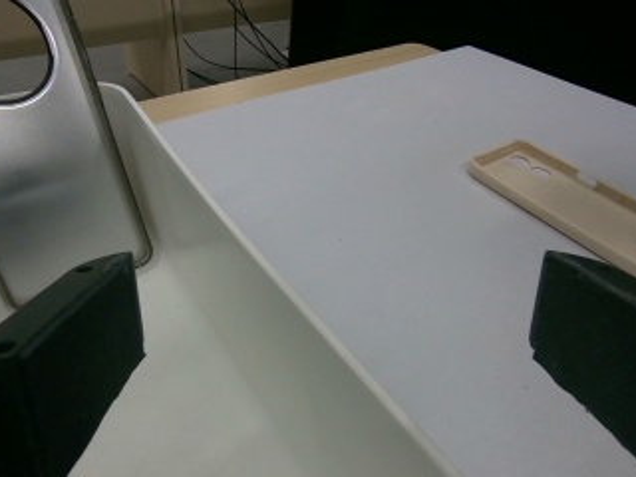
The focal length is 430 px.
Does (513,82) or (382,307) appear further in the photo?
(513,82)

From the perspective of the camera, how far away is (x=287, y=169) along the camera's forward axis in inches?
13.92

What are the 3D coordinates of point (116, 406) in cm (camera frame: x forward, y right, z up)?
(19.0, -9.2, -7.6)

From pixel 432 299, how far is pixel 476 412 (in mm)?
71

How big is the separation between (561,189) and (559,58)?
0.872 metres

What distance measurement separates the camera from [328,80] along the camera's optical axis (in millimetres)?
555

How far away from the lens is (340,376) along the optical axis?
0.123m

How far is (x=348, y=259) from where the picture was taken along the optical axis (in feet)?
0.918

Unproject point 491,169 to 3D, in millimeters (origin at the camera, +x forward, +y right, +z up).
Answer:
(385, 153, 61)

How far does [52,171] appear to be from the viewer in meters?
0.219

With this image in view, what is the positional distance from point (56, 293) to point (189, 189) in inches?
4.19

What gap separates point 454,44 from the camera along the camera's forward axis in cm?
124.7

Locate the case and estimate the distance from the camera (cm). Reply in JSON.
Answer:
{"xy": [577, 203], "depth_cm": 35.5}

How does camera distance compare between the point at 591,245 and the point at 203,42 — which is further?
the point at 203,42

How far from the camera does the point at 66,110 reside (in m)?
0.218

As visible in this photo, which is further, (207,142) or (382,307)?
(207,142)

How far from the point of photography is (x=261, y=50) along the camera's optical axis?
6.311 feet
